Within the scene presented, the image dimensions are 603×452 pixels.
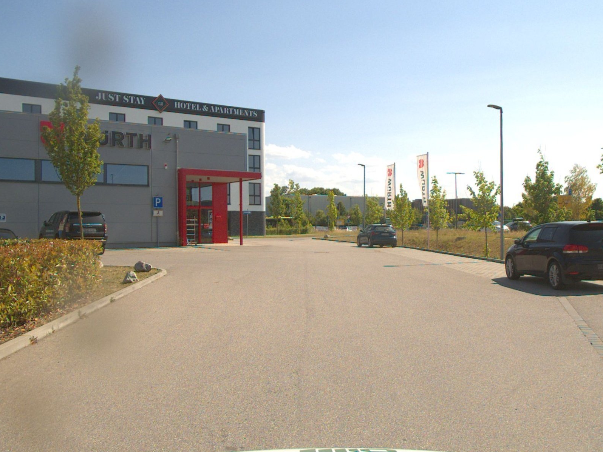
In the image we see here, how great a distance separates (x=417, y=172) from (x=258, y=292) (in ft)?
123

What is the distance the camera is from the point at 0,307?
7.56 m

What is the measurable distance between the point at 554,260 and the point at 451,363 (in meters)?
8.64

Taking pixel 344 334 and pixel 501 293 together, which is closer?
pixel 344 334

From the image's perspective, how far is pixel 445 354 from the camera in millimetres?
7163

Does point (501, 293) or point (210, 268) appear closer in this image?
point (501, 293)

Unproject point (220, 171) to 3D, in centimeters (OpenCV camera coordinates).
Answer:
(-491, -314, 3704)

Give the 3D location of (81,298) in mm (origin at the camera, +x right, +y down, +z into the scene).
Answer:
(-3980, 1248, 11120)

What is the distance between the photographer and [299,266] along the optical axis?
2058 centimetres

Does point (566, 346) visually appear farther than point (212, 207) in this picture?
No

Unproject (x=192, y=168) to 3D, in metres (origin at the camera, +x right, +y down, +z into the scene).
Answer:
(-6.41, -3.20, 36.01)

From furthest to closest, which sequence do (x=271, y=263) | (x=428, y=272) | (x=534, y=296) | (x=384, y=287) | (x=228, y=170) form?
(x=228, y=170)
(x=271, y=263)
(x=428, y=272)
(x=384, y=287)
(x=534, y=296)

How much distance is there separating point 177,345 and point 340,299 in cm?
507

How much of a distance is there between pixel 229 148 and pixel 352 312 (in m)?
28.9

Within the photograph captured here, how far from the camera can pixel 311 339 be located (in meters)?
7.98

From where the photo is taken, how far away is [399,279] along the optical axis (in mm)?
15844

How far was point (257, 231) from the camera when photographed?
241 ft

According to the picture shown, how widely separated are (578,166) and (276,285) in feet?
228

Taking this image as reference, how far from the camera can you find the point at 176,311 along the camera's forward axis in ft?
34.4

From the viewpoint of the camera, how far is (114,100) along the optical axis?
63834mm

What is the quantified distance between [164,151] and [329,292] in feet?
81.4

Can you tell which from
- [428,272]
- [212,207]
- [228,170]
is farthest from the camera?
[212,207]

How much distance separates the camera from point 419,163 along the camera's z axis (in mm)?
48549
